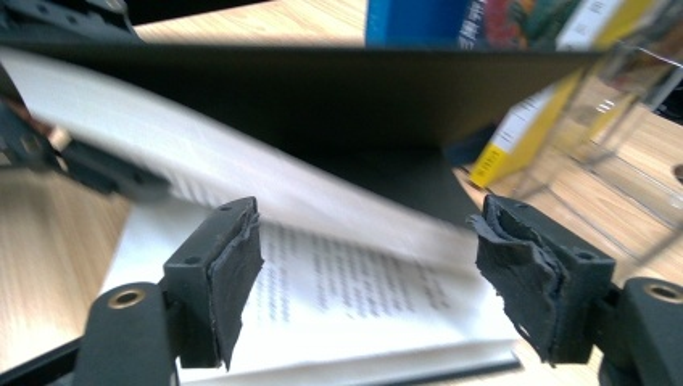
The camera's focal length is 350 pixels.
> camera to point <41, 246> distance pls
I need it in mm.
Somewhere near 211 millimetres.
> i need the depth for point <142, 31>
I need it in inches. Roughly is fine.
Point <142, 31> sits about 17 inches away.
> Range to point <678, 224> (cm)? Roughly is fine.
Its depth is about 26 centimetres.
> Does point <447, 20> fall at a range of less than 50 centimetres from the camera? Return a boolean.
True
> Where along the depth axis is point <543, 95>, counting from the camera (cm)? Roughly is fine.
Roughly 20 centimetres.
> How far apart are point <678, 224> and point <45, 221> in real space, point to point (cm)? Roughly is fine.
The distance is about 44 centimetres.
